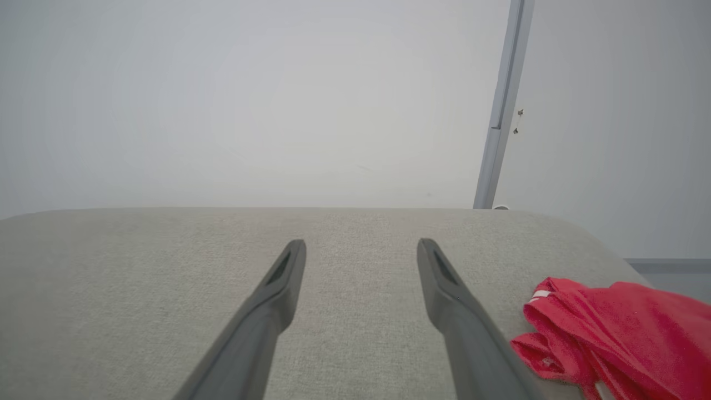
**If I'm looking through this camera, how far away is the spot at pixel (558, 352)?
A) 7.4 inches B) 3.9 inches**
A)

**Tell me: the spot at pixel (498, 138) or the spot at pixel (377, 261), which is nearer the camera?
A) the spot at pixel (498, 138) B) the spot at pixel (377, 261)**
B)

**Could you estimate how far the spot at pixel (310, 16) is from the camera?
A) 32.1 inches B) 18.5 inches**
B)

